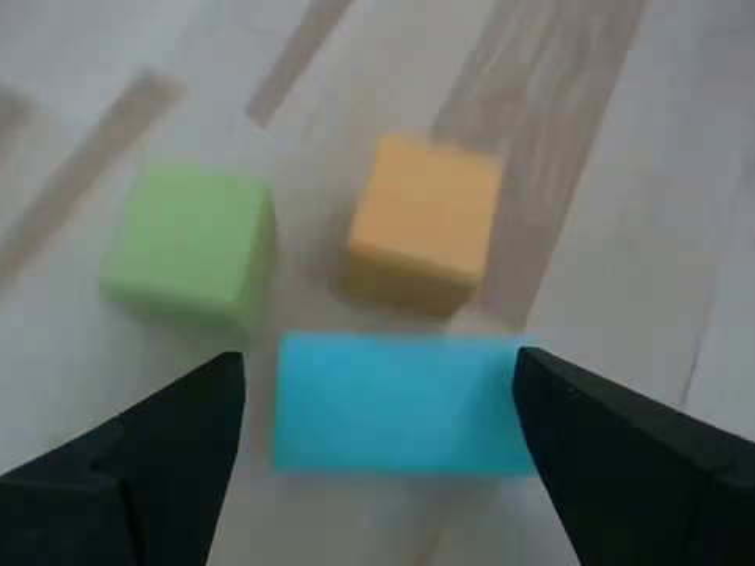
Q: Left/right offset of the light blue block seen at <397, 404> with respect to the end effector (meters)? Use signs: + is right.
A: 0.003
